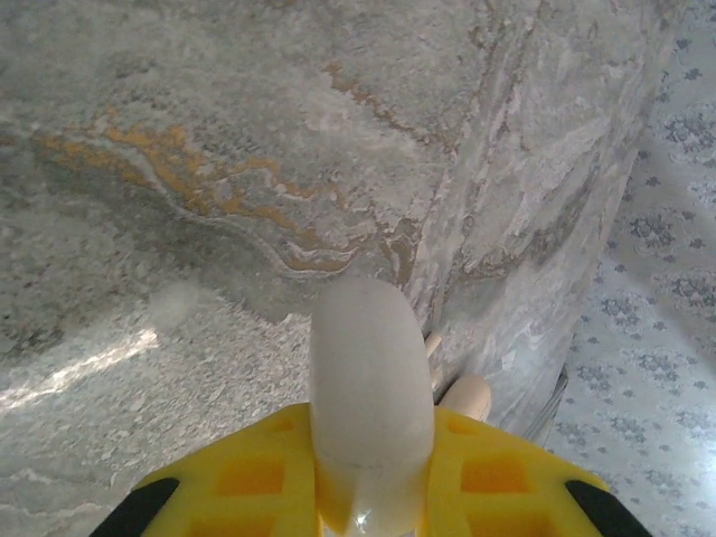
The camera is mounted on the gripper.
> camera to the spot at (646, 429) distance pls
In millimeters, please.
578 mm
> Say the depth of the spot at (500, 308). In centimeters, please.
30.5 cm
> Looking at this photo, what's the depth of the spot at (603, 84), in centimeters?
29.0 cm
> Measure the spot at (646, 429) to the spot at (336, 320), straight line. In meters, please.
0.670 m
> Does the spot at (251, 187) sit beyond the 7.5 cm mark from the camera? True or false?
true
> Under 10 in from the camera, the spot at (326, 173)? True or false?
true
